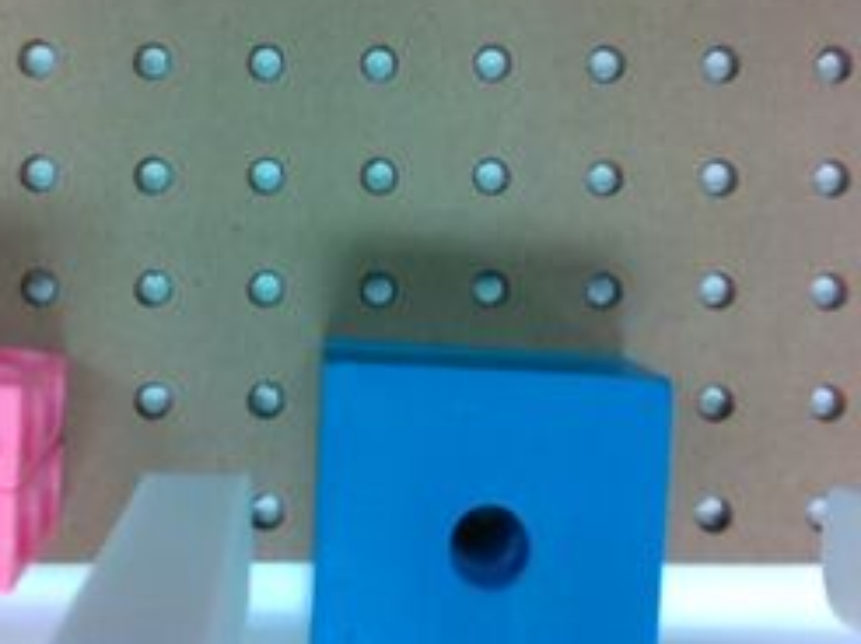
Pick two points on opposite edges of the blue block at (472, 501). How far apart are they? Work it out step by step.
Physical span ~ 6.5 cm
Edges: (321, 495), (663, 510)
Span in the image = sqrt((663 - 321)**2 + (510 - 495)**2) = 342 px
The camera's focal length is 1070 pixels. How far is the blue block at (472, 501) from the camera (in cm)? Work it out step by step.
Depth = focal length * physical span / span in the image = 1070 * 6.5 / 342 = 20.3 cm
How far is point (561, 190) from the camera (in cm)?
23.6
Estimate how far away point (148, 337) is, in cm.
23.5
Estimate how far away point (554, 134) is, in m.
0.236
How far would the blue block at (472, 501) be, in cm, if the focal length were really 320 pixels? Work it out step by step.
Depth = focal length * physical span / span in the image = 320 * 6.5 / 342 = 6.1 cm
